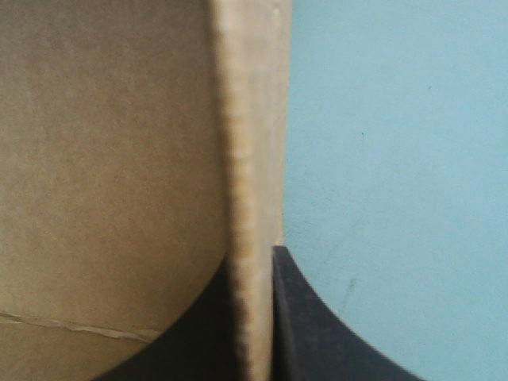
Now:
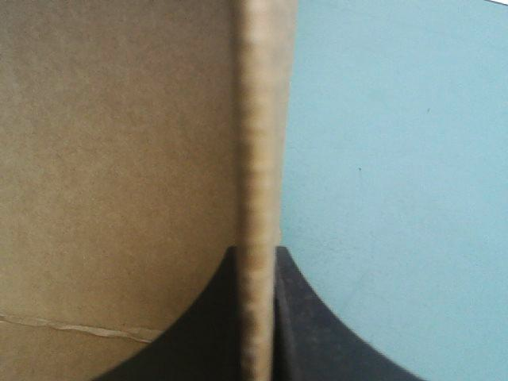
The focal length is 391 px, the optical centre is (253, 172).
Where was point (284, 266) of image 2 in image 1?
on the gripper
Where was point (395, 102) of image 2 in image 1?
[396, 74]
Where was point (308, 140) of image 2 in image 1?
[314, 102]
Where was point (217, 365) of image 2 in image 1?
on the gripper
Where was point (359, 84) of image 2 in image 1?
[365, 55]
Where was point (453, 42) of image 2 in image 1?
[453, 25]
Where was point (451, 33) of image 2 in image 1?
[452, 17]
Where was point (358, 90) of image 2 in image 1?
[363, 61]
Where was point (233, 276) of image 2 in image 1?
on the gripper
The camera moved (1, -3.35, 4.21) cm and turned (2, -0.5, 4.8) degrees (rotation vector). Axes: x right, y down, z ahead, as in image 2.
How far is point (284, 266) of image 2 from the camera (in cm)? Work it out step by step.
Match in image 1: it moves with the camera, so can't triangulate
Depth by eye: about 10.4 cm
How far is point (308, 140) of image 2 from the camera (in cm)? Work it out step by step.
Match in image 1: (314, 102)
Lens distortion: small
Without the rotation = (314, 102) rotated by (-2, 0.5, -4.8) degrees = (312, 111)
Shift in y = 111 - 140 = -29 px
Pixels from centre = 111 - 172 = -61 px
Depth = (focal length * move down - pixels from centre * move ahead) / shift = (391 * (-3.35) - (-61) * 4.21) / (-29) = (-1309.85 - (-256.81)) / (-29) = -1053.04 / (-29) = 36.3 cm
